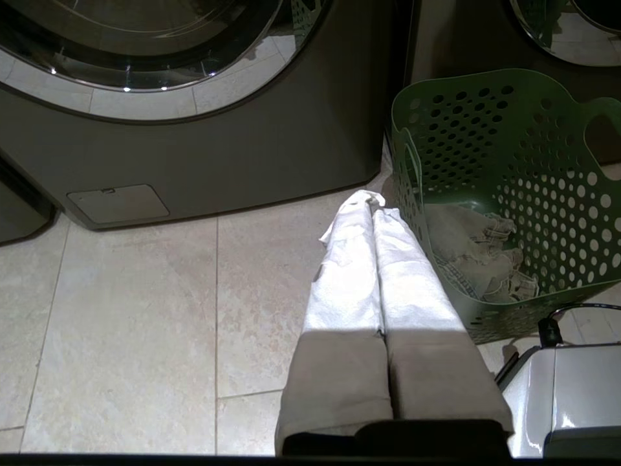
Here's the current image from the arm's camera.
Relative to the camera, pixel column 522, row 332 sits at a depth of 0.694 m.
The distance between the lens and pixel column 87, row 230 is 0.935 m.
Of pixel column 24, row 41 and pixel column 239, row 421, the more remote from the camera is pixel column 239, row 421.
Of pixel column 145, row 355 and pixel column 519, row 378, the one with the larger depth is pixel column 145, row 355.
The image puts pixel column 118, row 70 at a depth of 0.623 m.
